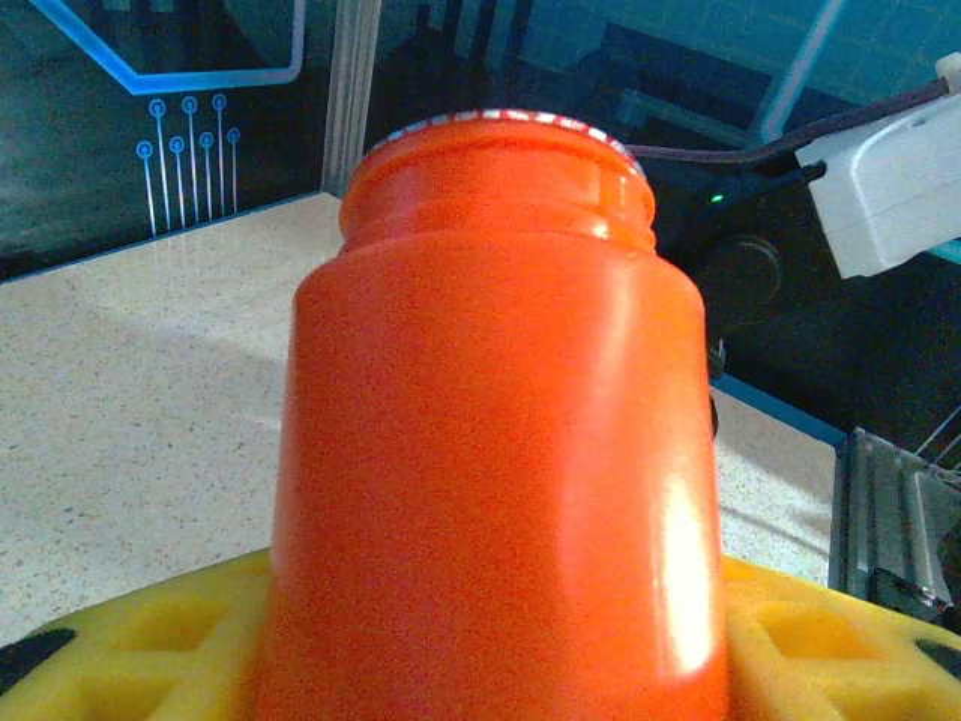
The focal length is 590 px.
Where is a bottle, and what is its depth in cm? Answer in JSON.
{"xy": [481, 392], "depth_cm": 5.3}
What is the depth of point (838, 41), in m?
0.512
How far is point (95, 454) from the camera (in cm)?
39.0
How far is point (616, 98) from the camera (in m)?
0.624
